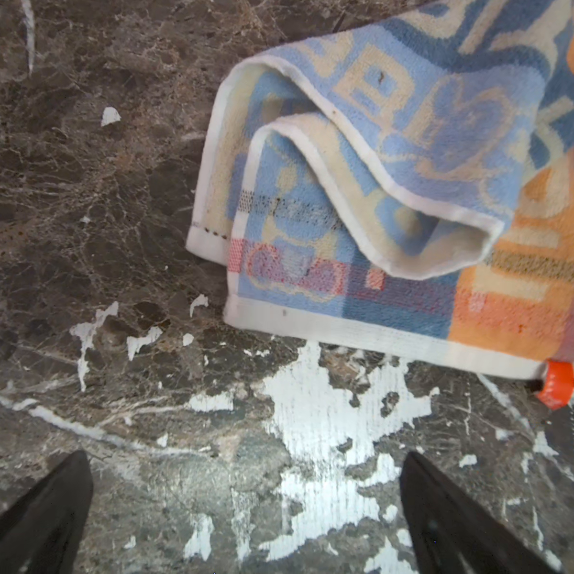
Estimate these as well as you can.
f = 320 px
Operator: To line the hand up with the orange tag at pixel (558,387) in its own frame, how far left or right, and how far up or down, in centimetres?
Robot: Move the gripper 17.3 centimetres to the right and 3.6 centimetres down.
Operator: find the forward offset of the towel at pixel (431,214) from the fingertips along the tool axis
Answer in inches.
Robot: 3.5 inches more.
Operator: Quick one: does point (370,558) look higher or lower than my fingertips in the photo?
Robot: Point (370,558) is lower in the photo.
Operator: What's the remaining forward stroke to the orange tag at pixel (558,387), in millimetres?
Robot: The orange tag at pixel (558,387): 69 millimetres.
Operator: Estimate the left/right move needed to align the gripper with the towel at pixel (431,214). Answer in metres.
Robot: Maybe 0.092 metres to the right.
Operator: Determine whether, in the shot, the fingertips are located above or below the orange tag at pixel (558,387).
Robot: In the shot, the fingertips are below the orange tag at pixel (558,387).
